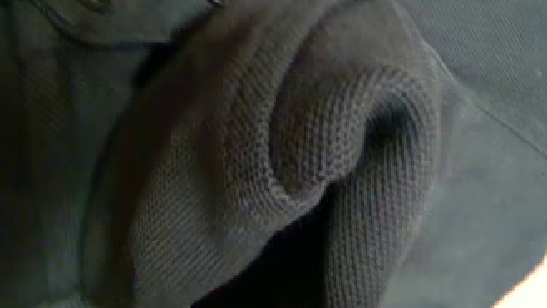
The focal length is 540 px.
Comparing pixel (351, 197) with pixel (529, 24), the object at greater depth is pixel (529, 24).
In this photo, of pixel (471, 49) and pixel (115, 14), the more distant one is pixel (471, 49).
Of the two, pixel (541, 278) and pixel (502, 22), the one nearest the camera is pixel (502, 22).
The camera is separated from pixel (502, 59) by 162 millimeters.
